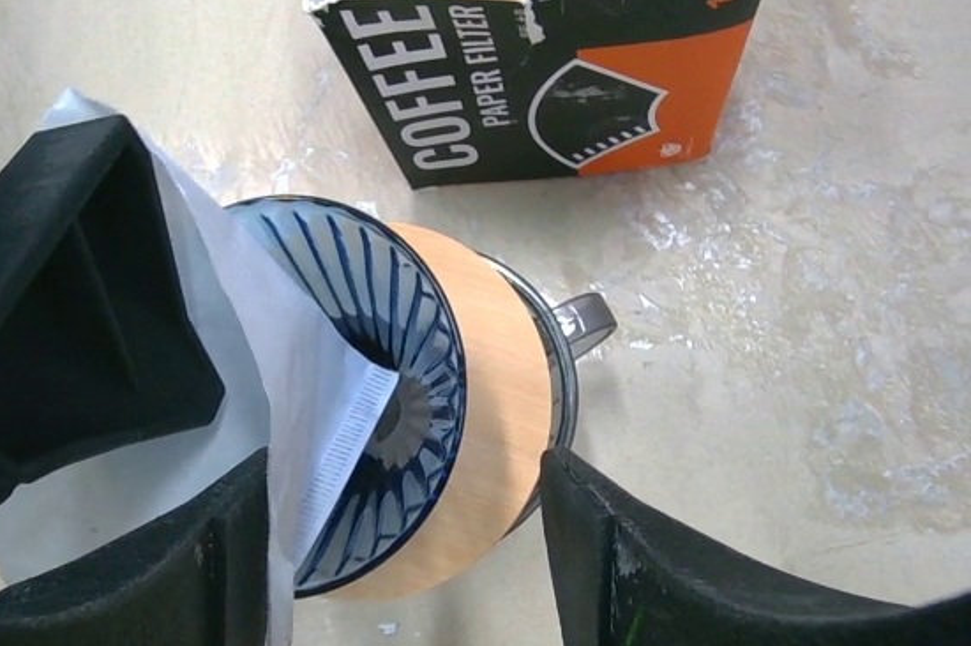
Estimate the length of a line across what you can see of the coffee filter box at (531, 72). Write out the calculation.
Actual size ≈ 13.5 cm
Edge pixels: (345, 72), (735, 72)
Apparent size = 735 − 345 = 390 px
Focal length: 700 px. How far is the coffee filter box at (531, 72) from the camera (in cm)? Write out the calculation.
Depth = focal length × actual size / apparent size = 700 × 13.5 / 390 = 24.2 cm
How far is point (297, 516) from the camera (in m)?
0.158
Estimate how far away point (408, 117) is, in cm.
26.4
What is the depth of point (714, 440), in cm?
28.2
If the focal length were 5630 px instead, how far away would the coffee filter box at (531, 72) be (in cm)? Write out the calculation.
Depth = focal length × actual size / apparent size = 5630 × 13.5 / 390 = 194.9 cm
